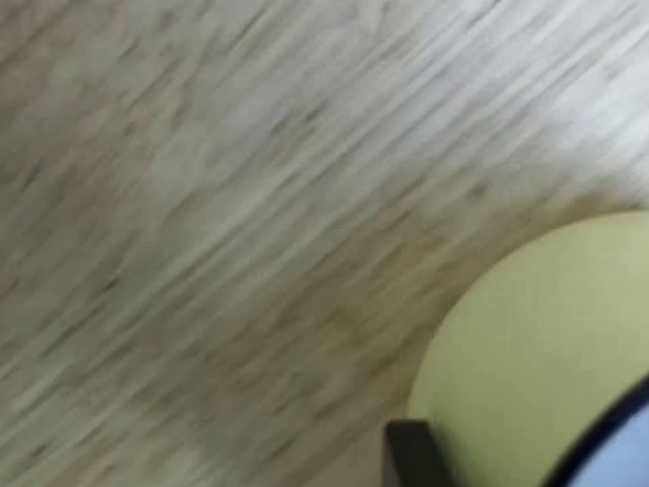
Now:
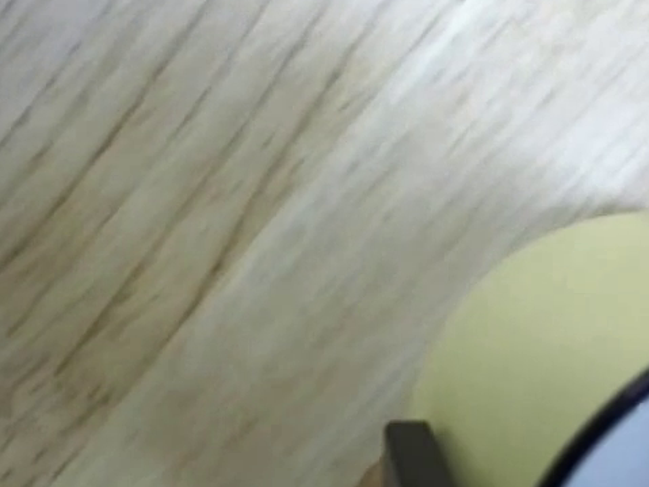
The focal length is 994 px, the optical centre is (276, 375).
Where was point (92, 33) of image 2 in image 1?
out of view
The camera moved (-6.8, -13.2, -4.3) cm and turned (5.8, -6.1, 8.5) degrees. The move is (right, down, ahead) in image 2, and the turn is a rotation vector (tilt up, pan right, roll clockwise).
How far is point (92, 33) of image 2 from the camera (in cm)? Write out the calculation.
In image 1: out of view, so can't triangulate
Depth by eye ≈ 19.6 cm
